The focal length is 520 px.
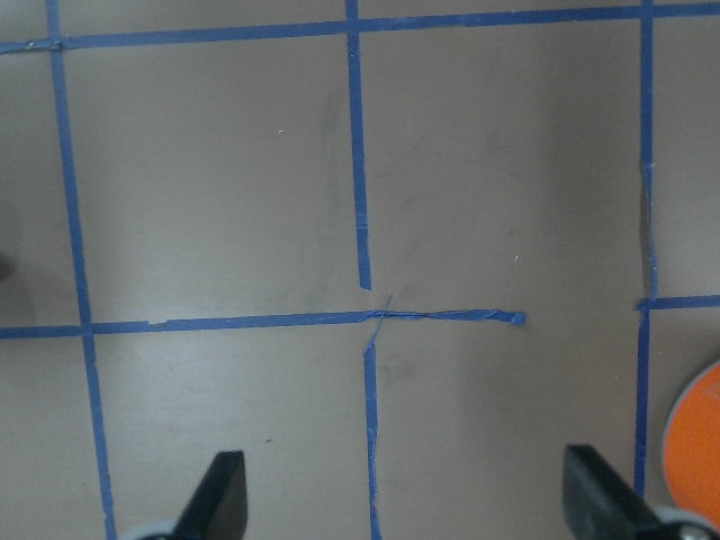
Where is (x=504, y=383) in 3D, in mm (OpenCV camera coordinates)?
(124, 96, 453)

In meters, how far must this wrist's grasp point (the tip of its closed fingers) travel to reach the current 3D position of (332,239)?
0.294

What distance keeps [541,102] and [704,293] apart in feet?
0.699

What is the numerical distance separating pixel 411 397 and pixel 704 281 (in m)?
0.267

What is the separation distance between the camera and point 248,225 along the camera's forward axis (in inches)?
17.25

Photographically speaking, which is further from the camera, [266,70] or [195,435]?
[195,435]

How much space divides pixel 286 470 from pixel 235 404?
0.247 feet

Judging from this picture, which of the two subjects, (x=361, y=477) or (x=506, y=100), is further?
(x=361, y=477)

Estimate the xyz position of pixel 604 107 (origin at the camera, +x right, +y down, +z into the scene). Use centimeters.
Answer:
(19.8, -13.4, 42.4)

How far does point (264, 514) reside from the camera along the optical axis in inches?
18.53

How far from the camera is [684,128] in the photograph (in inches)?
16.73

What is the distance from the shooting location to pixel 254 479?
18.37 inches

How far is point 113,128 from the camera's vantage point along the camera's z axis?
1.408 feet

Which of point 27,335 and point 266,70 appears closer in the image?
point 266,70

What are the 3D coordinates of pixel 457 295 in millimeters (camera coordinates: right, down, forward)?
(81, 20, 444)

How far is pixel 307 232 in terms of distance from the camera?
43.8 cm

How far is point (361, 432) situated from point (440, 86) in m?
0.301

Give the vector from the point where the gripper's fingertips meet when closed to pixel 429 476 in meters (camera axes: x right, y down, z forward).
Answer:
(0.048, 0.124, 0.304)

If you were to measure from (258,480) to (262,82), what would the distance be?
1.127 feet

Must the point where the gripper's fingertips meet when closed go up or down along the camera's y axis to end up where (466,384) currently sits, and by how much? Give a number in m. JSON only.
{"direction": "down", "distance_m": 0.040}

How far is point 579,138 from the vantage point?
0.427 metres

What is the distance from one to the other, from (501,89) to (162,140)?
280 millimetres

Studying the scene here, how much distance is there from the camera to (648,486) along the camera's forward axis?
1.514 feet

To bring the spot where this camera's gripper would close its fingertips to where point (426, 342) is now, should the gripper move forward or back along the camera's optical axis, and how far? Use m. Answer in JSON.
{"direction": "forward", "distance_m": 0.289}

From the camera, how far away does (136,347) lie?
1.484 ft
